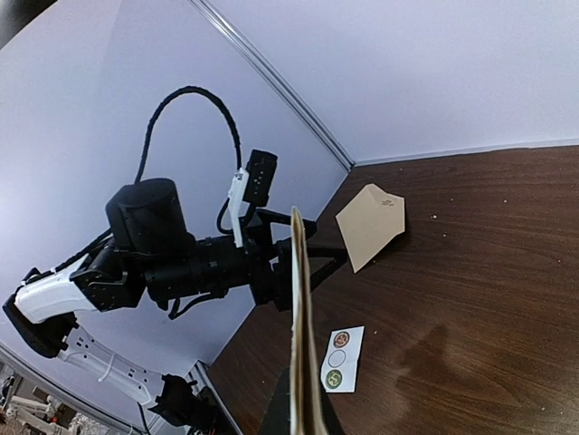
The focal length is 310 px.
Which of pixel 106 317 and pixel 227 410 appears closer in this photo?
pixel 227 410

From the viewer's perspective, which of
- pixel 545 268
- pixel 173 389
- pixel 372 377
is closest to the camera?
pixel 545 268

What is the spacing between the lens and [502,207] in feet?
1.398

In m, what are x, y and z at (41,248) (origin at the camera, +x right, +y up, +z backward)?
(-0.567, -0.075, -0.525)

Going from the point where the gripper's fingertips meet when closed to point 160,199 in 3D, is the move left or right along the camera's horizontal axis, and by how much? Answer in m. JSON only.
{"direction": "left", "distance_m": 0.117}

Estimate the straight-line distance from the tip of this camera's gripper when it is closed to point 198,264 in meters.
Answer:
0.220

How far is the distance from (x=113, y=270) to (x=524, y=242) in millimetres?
527

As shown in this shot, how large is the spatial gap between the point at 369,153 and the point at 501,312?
0.609 metres

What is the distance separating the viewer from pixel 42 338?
0.333 m

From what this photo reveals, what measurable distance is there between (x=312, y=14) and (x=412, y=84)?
26.4 centimetres

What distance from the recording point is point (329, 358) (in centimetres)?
47.0

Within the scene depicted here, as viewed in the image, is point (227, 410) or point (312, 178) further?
point (312, 178)

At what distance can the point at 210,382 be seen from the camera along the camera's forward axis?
2.060 ft

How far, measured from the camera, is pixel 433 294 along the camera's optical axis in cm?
42.2

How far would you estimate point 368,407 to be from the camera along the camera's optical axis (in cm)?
36.2

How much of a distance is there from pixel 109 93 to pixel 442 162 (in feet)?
2.564

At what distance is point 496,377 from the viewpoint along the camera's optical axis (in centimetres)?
27.1

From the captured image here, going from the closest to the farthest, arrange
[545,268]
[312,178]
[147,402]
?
1. [545,268]
2. [147,402]
3. [312,178]

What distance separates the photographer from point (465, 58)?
1.441 feet

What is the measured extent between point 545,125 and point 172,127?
31.64 inches

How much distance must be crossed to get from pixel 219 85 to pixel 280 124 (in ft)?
0.672

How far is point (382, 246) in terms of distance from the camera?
562mm

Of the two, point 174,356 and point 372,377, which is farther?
point 174,356

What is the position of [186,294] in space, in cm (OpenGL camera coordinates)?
(-11.0, -8.1, -29.6)

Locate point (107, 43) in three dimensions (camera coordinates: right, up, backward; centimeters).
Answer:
(-46.0, 42.2, -57.9)

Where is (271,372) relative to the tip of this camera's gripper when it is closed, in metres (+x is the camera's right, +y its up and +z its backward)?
(-0.043, -0.245, -0.446)

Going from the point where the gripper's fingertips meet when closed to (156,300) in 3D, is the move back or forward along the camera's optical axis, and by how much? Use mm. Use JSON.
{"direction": "forward", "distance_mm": 197}
